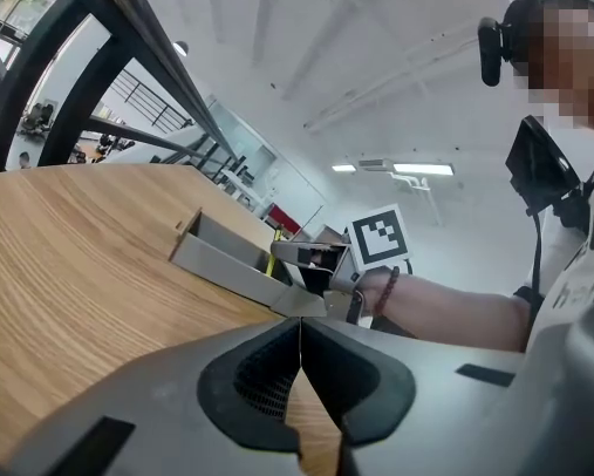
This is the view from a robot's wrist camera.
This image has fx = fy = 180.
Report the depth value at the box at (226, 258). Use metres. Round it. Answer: 0.23
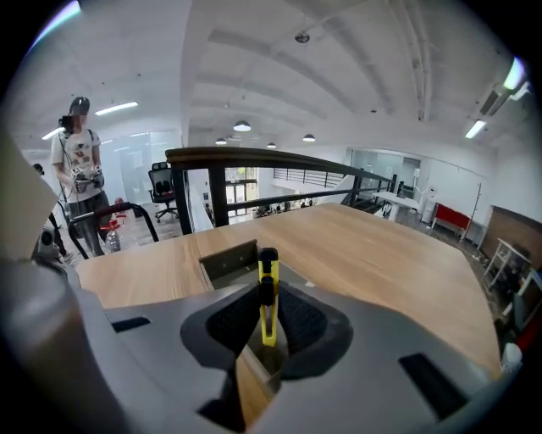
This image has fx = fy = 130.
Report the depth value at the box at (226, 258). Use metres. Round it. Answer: 0.21
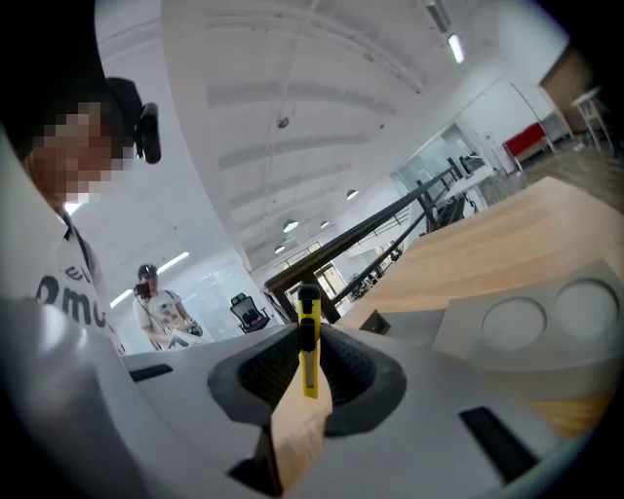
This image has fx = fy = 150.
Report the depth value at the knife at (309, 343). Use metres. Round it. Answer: 0.10
